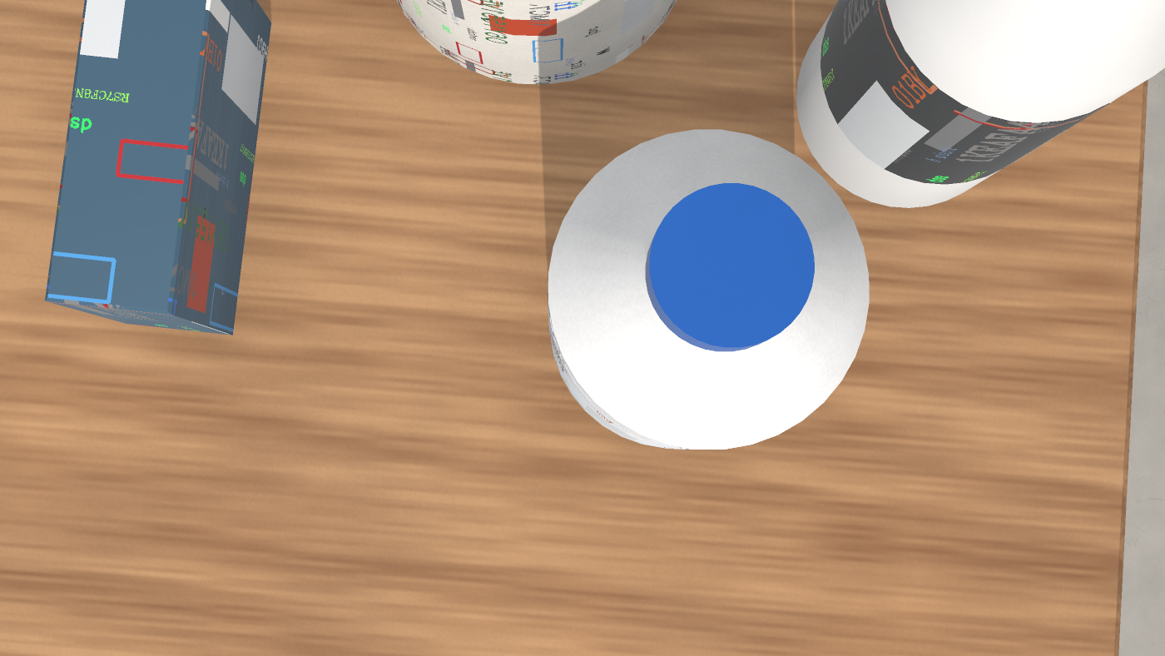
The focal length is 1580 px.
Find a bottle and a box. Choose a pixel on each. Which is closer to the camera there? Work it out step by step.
Bottle: at (706, 291), depth ≈ 28.6 cm
Box: at (160, 161), depth ≈ 35.8 cm
Compare the depths: 28.6 < 35.8
Closer: bottle
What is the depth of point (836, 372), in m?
0.326
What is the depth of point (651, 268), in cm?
28.6
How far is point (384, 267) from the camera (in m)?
0.428
